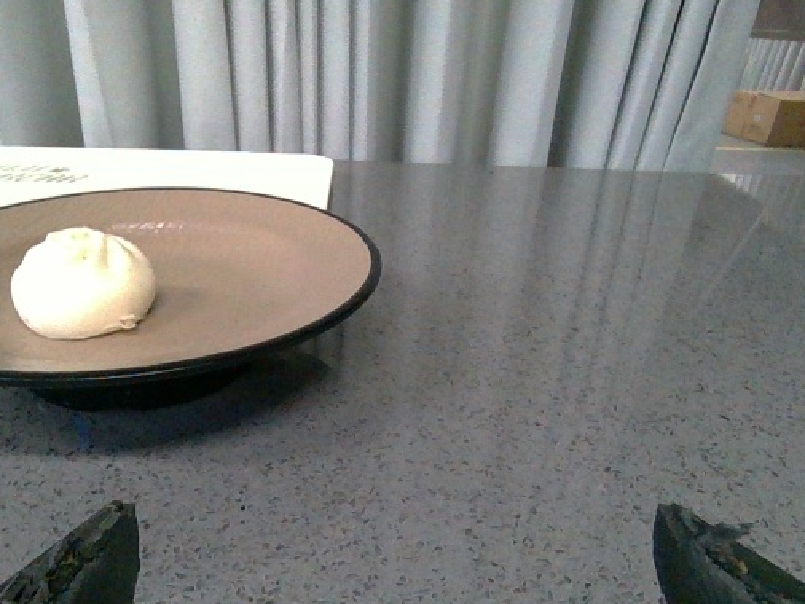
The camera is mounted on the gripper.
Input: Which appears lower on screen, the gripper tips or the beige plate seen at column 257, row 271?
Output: the gripper tips
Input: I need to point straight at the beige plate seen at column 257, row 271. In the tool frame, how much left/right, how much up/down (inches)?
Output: 1.8 in to the left, 1.8 in down
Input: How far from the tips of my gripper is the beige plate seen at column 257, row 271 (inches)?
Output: 9.6 in
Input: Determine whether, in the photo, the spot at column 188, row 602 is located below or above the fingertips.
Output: below
